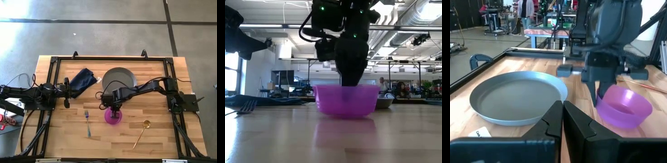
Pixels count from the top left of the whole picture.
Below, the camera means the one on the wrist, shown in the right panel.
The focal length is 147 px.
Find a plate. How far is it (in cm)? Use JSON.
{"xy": [518, 98], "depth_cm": 41.9}
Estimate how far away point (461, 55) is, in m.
3.532
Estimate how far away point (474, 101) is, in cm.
37.7
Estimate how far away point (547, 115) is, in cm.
7.9
